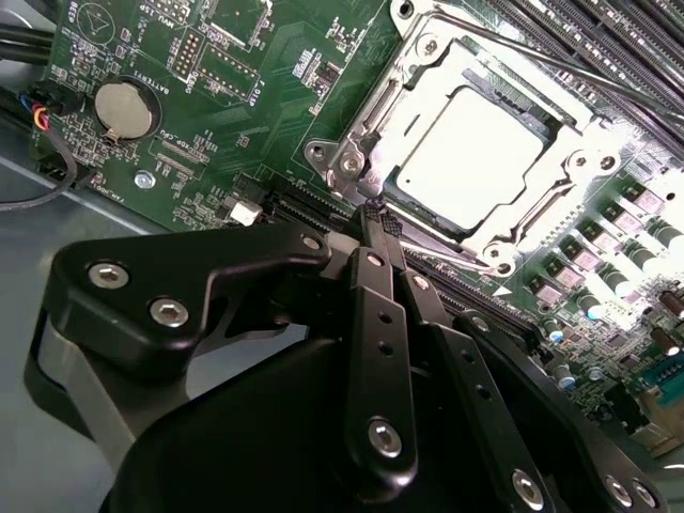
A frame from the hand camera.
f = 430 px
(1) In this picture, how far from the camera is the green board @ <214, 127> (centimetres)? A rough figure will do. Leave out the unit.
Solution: 16
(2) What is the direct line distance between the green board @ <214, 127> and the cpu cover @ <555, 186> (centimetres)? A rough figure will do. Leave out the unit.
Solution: 13
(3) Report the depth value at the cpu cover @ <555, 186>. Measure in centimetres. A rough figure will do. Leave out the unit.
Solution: 16
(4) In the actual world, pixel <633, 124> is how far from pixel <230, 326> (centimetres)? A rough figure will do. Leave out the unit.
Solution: 15
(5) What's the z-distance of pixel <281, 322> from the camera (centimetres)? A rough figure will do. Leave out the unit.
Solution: 11
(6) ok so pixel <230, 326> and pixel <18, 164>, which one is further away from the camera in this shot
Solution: pixel <18, 164>
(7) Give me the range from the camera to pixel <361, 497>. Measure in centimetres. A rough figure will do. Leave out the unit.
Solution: 6
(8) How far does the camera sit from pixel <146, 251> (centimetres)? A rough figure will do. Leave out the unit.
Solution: 8
